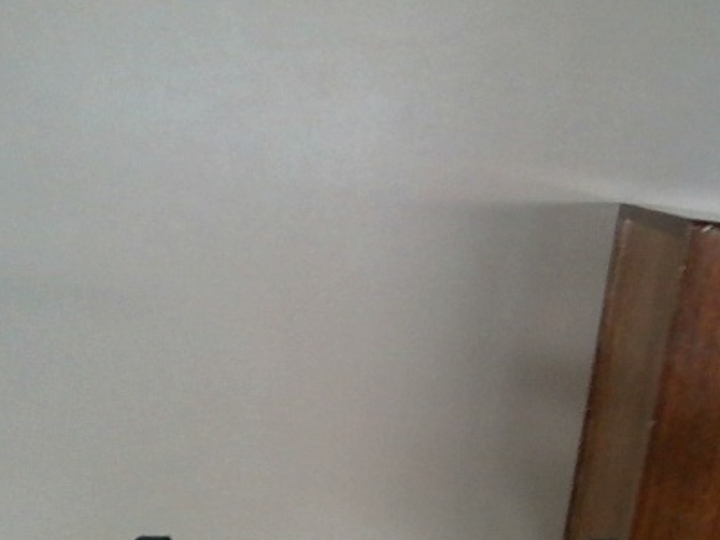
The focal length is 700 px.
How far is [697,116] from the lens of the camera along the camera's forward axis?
0.540 metres

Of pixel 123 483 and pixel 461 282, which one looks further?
pixel 123 483

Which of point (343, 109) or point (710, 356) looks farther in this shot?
point (343, 109)

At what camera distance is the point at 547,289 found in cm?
58.0

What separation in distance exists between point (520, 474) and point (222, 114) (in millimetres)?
405

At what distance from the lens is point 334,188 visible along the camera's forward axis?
1.982 feet

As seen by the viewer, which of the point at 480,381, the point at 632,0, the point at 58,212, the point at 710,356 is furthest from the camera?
the point at 58,212

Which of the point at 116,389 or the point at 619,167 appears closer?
the point at 619,167

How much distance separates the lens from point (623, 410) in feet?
1.470

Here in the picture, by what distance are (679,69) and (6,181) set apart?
1.920 ft

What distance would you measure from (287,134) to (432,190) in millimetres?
131

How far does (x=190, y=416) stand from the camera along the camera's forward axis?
65.7cm

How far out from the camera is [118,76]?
627mm

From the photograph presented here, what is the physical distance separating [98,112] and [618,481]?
0.518 meters

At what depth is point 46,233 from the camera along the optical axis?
0.660 meters

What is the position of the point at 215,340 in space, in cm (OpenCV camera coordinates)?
(-12.9, 6.4, 64.2)

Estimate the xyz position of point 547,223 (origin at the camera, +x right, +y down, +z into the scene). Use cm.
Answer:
(15.6, -3.9, 57.3)

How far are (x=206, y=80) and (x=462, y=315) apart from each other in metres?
0.294

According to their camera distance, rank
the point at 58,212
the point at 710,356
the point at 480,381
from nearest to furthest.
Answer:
the point at 710,356 < the point at 480,381 < the point at 58,212

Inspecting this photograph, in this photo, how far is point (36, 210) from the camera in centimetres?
65.8

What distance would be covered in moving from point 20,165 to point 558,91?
473mm

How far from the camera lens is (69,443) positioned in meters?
0.684

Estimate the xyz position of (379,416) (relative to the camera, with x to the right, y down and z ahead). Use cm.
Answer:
(1.9, 13.2, 62.2)
